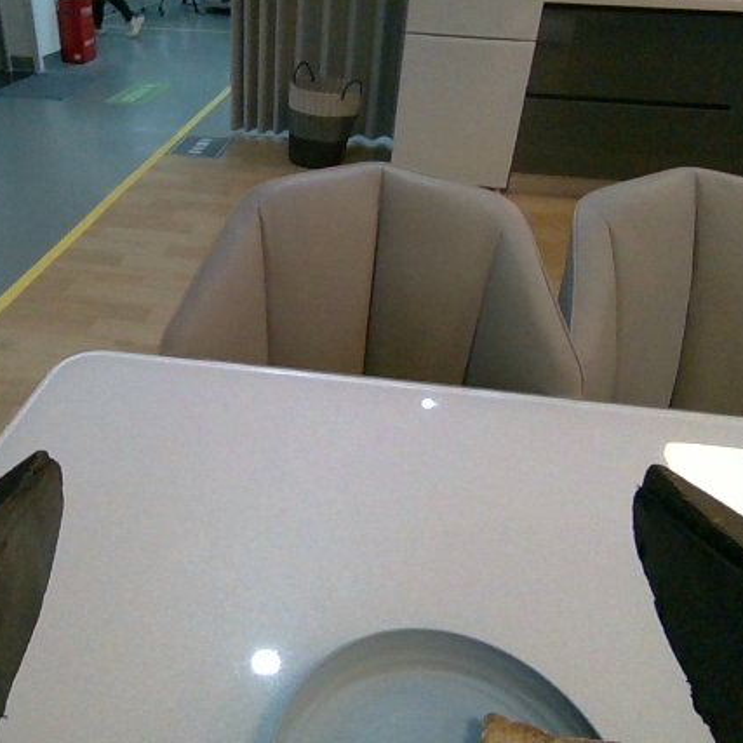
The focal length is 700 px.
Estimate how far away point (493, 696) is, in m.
0.437
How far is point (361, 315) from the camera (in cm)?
84.0
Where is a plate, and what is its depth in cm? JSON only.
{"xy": [404, 691], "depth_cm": 44.3}
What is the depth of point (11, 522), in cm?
8.2
